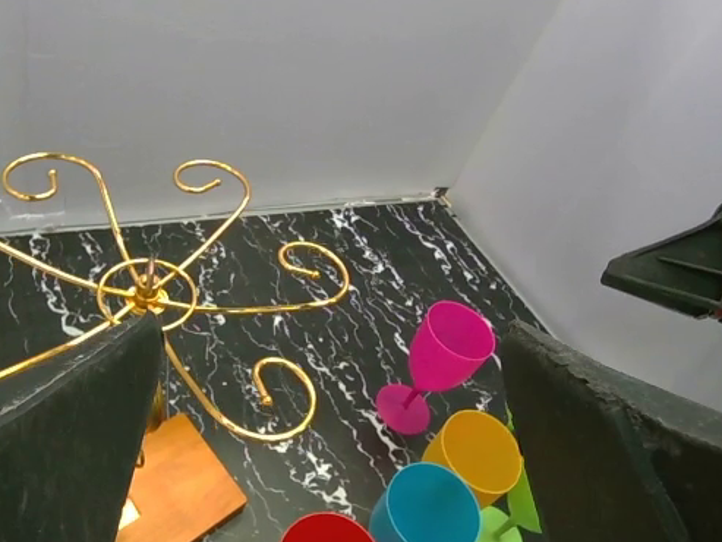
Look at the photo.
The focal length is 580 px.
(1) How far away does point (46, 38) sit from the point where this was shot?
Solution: roughly 60.9 cm
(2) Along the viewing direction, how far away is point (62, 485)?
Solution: roughly 9.5 cm
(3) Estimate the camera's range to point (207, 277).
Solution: roughly 79.0 cm
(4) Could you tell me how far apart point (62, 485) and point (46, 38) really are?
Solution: roughly 66.4 cm
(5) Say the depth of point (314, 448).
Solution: roughly 66.4 cm
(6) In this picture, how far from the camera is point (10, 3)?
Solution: roughly 56.8 cm
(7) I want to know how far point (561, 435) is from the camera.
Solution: roughly 11.0 cm
